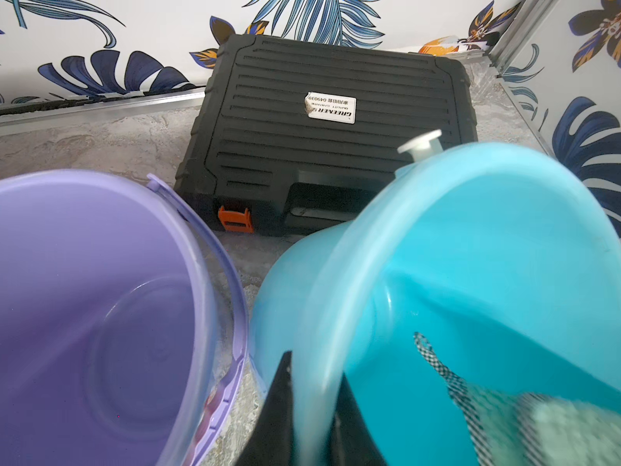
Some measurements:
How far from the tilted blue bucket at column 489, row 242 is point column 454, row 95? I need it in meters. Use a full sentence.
Point column 454, row 95 and the tilted blue bucket at column 489, row 242 sit about 0.300 meters from each other.
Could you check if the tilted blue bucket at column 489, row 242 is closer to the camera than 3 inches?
No
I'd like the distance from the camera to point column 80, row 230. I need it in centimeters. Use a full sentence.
Point column 80, row 230 has a depth from the camera of 20.5 centimeters.
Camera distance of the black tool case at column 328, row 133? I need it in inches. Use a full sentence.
In this image, the depth of the black tool case at column 328, row 133 is roughly 12.3 inches.
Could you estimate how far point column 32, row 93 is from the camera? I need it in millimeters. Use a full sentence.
Point column 32, row 93 lies at roughly 389 millimeters from the camera.
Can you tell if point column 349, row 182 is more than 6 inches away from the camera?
Yes
